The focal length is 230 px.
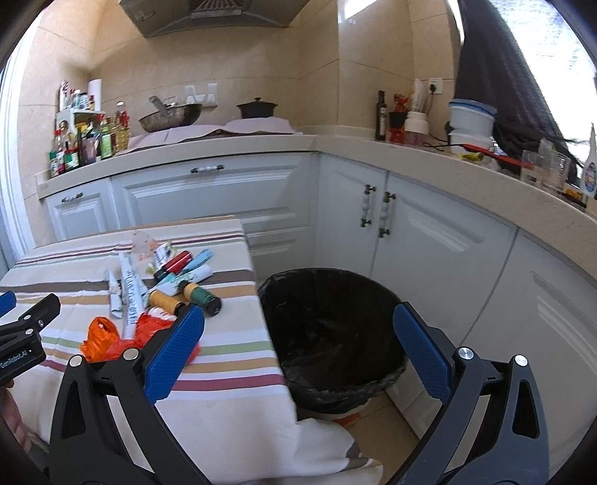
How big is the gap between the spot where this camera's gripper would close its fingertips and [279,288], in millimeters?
300

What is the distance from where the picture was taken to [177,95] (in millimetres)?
947

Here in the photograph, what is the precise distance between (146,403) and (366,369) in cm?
42.7

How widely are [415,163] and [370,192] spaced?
19.8 cm

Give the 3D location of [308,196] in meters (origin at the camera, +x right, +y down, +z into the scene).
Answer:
(0.038, -0.175, 0.908)

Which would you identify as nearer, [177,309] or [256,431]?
[256,431]

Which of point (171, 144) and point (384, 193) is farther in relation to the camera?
point (171, 144)

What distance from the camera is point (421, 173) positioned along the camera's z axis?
37.8 centimetres

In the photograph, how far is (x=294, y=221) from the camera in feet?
3.08

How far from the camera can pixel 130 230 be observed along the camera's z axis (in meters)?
0.46

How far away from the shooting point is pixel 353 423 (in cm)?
55.8

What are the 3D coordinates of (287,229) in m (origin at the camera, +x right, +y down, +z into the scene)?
(-0.048, -0.045, 0.947)

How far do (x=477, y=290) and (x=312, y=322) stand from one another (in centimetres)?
33.8

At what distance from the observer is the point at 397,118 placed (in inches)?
33.74

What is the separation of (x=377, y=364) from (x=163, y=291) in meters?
0.37

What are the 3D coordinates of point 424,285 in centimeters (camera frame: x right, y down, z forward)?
(27.3, 9.9, 44.1)

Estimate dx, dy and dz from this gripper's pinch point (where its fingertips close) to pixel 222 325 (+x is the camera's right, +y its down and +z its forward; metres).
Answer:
(-0.085, 0.057, 0.103)

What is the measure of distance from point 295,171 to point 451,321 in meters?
0.71

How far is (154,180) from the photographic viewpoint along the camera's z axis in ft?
2.21

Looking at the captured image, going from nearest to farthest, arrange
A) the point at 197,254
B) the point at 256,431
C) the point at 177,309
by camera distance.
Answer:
the point at 256,431
the point at 177,309
the point at 197,254

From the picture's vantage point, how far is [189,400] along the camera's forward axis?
0.14 m

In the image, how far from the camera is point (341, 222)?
769 millimetres

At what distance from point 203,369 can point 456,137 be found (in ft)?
2.85

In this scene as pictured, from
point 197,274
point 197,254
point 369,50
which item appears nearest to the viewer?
point 197,274

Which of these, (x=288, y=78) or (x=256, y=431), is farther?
(x=288, y=78)

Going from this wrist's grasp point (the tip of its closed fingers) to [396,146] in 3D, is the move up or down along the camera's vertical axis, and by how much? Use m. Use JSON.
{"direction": "up", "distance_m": 0.234}

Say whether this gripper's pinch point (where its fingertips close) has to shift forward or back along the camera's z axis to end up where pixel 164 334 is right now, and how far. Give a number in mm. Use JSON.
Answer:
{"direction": "back", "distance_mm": 50}
